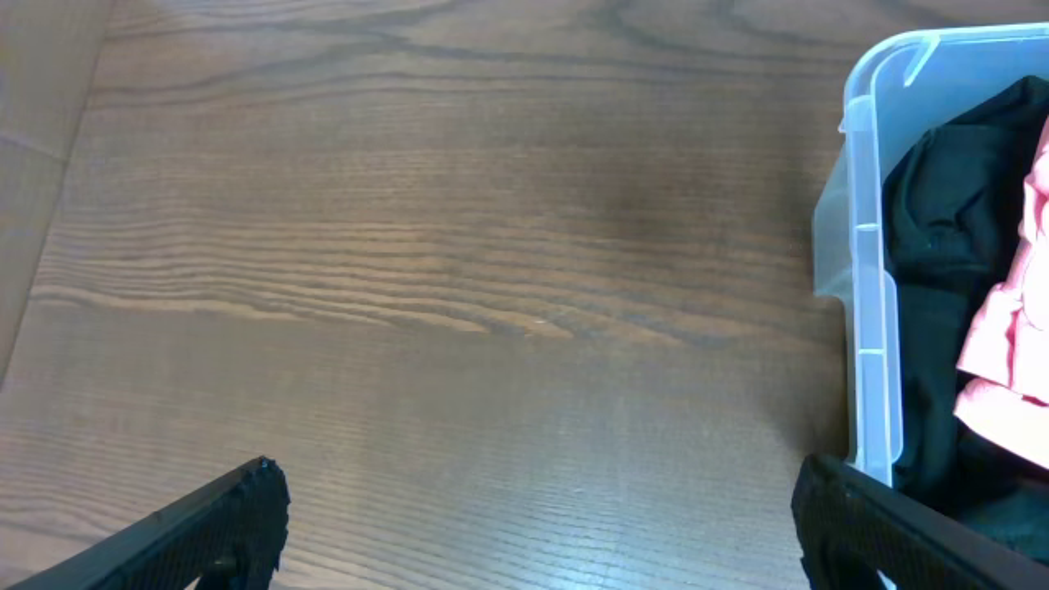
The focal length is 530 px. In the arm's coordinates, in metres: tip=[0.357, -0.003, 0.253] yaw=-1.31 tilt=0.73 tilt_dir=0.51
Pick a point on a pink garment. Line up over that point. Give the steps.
Pink garment: at (1003, 400)
Spot straight below the gripper: (612, 446)
Offset right in the image: about 0.174 m
Offset up in the image: about 0.024 m
Image right, in the arm's axes = (cos(yaw), sin(yaw)) = (cos(-1.31), sin(-1.31)) = (0.258, -0.966)
Image up, in the arm's axes = (-sin(yaw), cos(yaw)) = (0.966, 0.258)
Move = offset right * image right + offset up * image up = 0.174 * (0.258, -0.966) + 0.024 * (0.966, 0.258) = (0.068, -0.162) m
New position = tip + move = (0.357, -0.003) + (0.068, -0.162) = (0.425, -0.165) m
Length of the move = sqrt(0.068^2 + (-0.162)^2) = 0.176 m
Lined up before moving (within 0.02 m)? 0.176 >= 0.02, so no
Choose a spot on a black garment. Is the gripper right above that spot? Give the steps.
Black garment: at (953, 190)
Spot straight below the gripper: (612, 446)
Offset right in the image: about 0.170 m
Offset up in the image: about 0.121 m
Image right, in the arm's axes = (cos(yaw), sin(yaw)) = (cos(-1.31), sin(-1.31)) = (0.258, -0.966)
Image up, in the arm's axes = (-sin(yaw), cos(yaw)) = (0.966, 0.258)
Move = offset right * image right + offset up * image up = 0.170 * (0.258, -0.966) + 0.121 * (0.966, 0.258) = (0.161, -0.133) m
New position = tip + move = (0.357, -0.003) + (0.161, -0.133) = (0.518, -0.136) m
Length of the move = sqrt(0.161^2 + (-0.133)^2) = 0.209 m
Lined up (within 0.02 m)? 0.209 >= 0.02, so no
